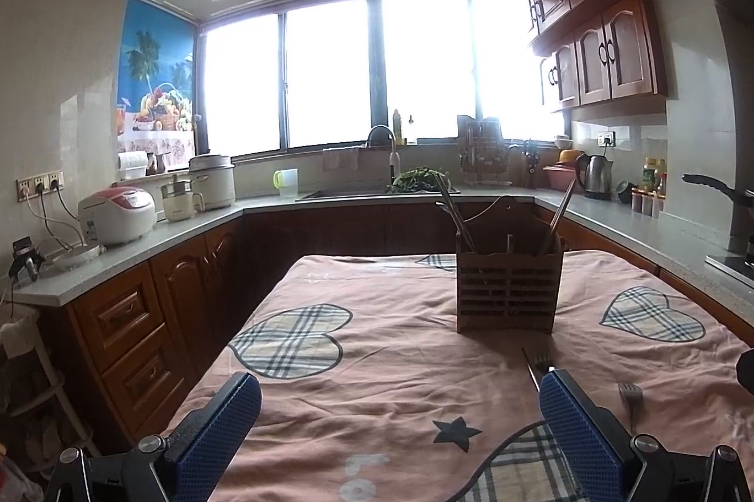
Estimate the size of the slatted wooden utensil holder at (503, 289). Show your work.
Physical span ≈ 18.9 cm
Edges: (509, 196), (509, 328)
Span in pixels = 328 - 196 = 132 px
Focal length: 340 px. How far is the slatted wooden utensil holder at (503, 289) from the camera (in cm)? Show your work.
Depth = focal length * physical span / span in pixels = 340 * 18.9 / 132 = 48.7 cm
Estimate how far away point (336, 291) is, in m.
0.623
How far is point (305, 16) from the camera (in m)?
1.856
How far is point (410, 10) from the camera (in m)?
1.835
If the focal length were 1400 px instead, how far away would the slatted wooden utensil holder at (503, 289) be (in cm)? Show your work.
Depth = focal length * physical span / span in pixels = 1400 * 18.9 / 132 = 200.5 cm
